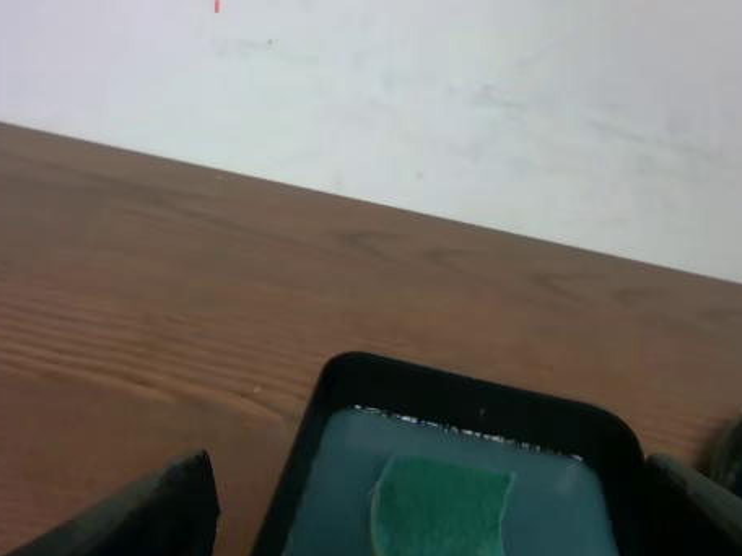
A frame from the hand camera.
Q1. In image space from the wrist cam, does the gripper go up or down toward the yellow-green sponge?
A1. down

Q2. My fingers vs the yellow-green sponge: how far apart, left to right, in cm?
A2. 0.6 centimeters to the right

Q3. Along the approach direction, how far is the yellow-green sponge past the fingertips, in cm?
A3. 11.2 centimeters

